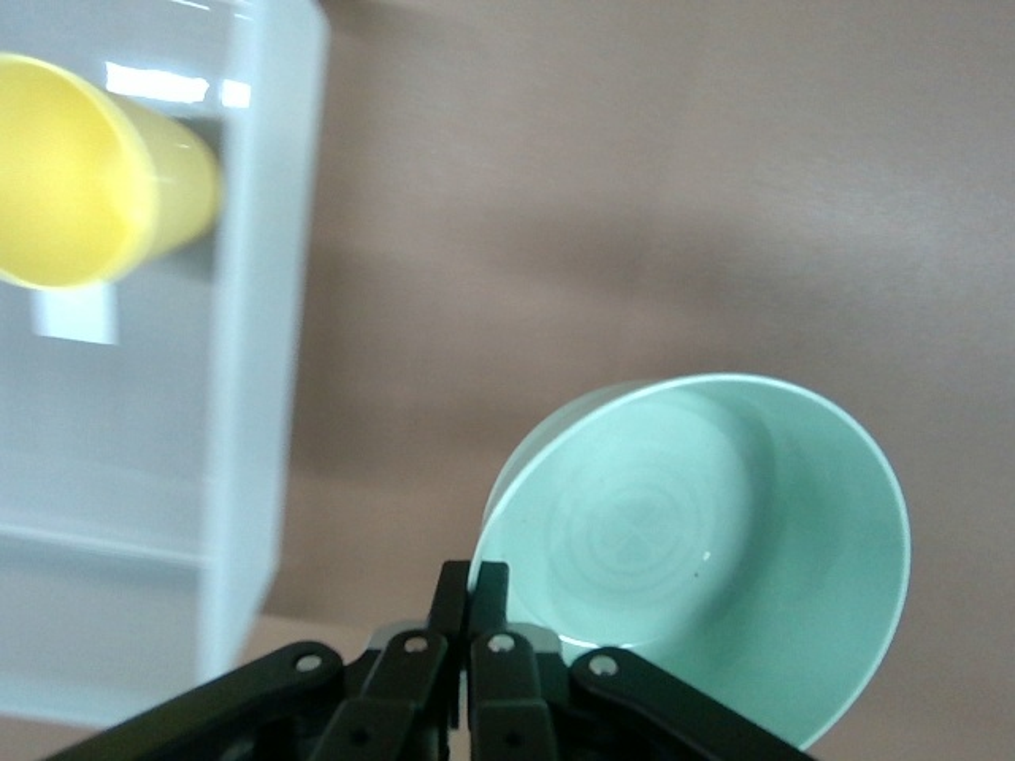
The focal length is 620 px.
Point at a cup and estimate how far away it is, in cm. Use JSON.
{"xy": [107, 181], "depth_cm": 27.1}
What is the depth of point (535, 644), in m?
0.13
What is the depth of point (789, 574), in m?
0.19
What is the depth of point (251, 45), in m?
0.18
